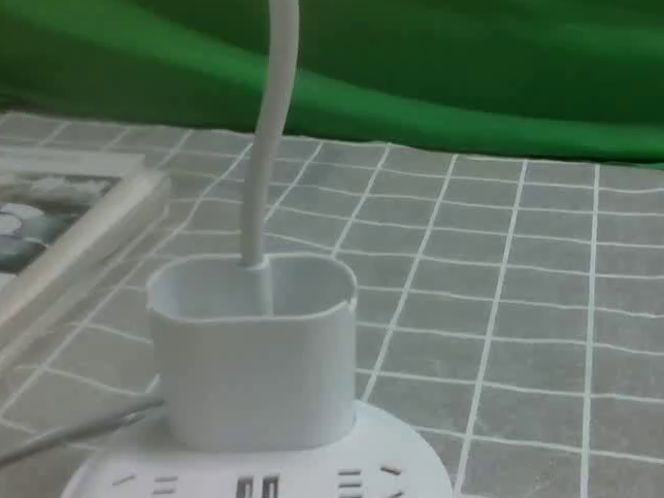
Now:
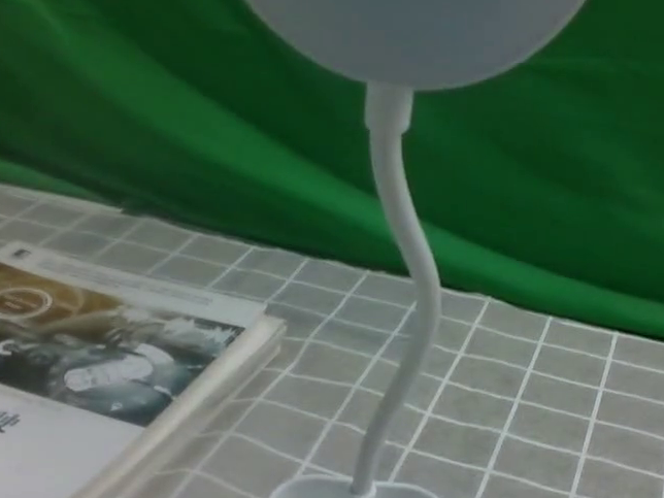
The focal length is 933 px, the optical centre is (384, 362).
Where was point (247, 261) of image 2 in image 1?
[126, 139]
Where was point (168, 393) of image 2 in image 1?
[41, 242]
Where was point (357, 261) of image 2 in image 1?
[244, 123]
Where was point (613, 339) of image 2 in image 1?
[523, 165]
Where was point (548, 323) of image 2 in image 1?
[454, 159]
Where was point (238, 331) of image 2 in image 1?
[114, 181]
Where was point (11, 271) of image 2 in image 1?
out of view
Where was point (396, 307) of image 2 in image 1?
[292, 162]
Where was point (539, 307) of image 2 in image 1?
[445, 147]
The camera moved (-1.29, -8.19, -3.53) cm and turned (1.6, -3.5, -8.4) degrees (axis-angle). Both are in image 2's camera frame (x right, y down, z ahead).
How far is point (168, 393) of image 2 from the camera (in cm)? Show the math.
Match in image 1: (41, 242)
Lens distortion: small
Without the rotation = (41, 242) rotated by (-1.6, 3.5, 8.4) degrees = (124, 227)
Shift in y = 227 - 393 = -166 px
Pixels from centre = 227 - 362 = -135 px
Depth = (focal length * move down - pixels from centre * move ahead) / shift = (933 * (-8.19) - (-135) * (-3.53)) / (-166) = (-7641.27 - 476.55) / (-166) = -8117.82 / (-166) = 48.9 cm
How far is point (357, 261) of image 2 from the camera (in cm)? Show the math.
Match in image 1: (244, 123)
Lens distortion: small
Without the rotation = (244, 123) rotated by (-1.6, 3.5, 8.4) degrees = (336, 138)
Shift in y = 138 - 261 = -123 px
Pixels from centre = 138 - 362 = -224 px
Depth = (focal length * move down - pixels from centre * move ahead) / shift = (933 * (-8.19) - (-224) * (-3.53)) / (-123) = (-7641.27 - 790.72) / (-123) = -8431.99 / (-123) = 68.6 cm
